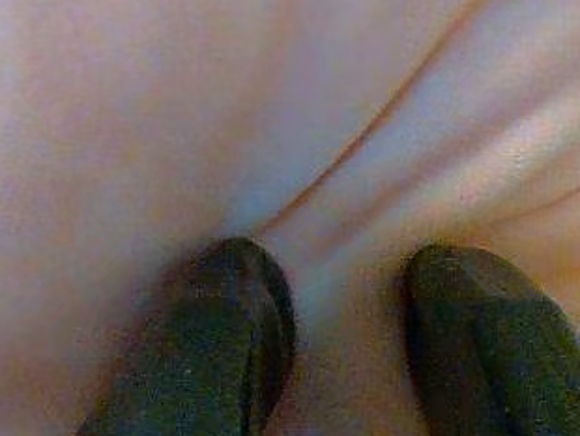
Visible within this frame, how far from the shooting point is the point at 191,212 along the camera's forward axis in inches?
3.67

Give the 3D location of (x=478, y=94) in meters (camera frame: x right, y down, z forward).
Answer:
(0.024, -0.016, 0.098)

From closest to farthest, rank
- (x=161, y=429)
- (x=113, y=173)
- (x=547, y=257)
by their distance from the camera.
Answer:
(x=161, y=429)
(x=113, y=173)
(x=547, y=257)

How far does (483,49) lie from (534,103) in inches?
0.40

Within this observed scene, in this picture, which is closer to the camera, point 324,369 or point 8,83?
point 8,83

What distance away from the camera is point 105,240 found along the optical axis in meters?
0.087

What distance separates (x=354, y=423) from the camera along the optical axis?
98mm

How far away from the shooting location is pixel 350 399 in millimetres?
98

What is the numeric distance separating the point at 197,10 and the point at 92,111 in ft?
0.051

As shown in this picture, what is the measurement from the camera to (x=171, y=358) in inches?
2.77

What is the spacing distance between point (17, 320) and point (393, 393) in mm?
47

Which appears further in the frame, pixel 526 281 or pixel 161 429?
pixel 526 281

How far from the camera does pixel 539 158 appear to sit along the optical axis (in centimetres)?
10.1

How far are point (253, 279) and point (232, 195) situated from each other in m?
0.015

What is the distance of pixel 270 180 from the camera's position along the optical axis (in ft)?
0.317

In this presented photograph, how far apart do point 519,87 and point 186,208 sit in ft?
0.148

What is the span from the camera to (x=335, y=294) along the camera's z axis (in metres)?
0.099

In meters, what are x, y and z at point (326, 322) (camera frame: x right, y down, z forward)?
(0.005, 0.014, 0.098)

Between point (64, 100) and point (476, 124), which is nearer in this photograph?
point (64, 100)

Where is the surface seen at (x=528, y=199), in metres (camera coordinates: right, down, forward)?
(0.032, -0.002, 0.104)

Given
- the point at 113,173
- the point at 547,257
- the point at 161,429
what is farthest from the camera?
the point at 547,257

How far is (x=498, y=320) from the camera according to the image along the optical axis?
7.6cm
